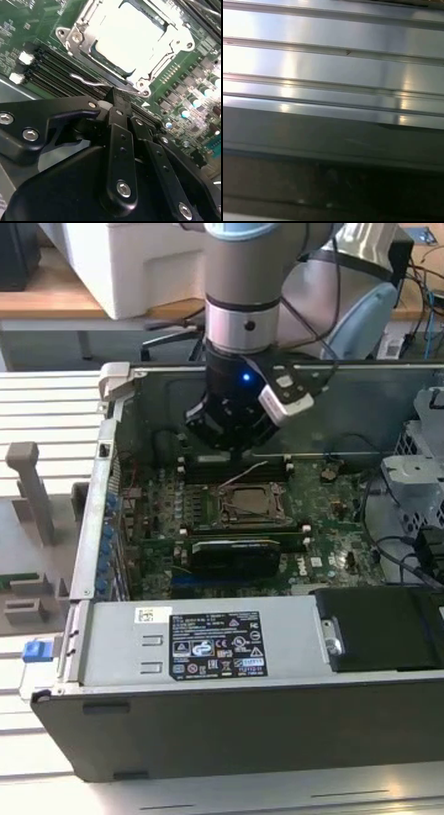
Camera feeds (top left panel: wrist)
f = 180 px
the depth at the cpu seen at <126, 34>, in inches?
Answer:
Maybe 6 in.
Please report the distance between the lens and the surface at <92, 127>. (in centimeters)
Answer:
Looks like 11 cm.
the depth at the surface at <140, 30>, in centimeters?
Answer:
It's 15 cm away.
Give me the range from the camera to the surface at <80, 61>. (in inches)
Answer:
Approximately 6 in.
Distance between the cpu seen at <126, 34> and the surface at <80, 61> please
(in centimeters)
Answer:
roughly 5 cm
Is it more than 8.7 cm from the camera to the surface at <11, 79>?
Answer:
yes
